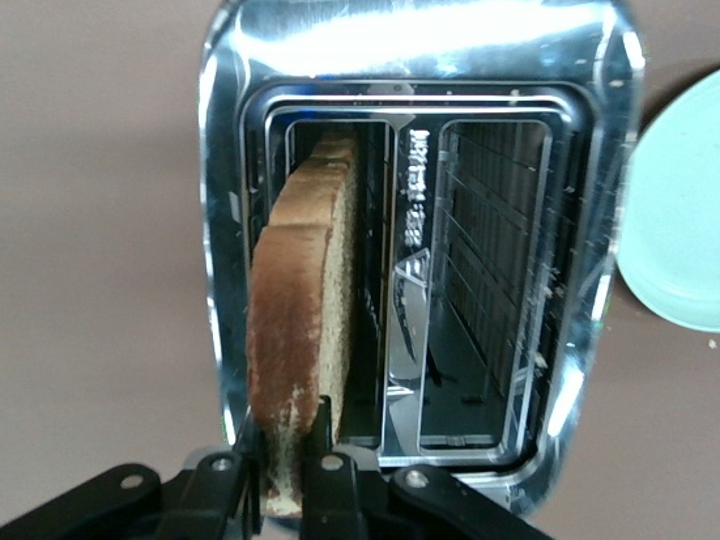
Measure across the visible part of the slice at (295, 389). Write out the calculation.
Actual span: about 11.5 cm
Endpoints: (290, 515), (307, 158)
Apparent span = sqrt((307 - 290)^2 + (515 - 158)^2) = 357 px
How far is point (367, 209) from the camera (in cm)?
19.8
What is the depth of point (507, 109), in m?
0.165
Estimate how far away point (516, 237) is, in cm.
19.4
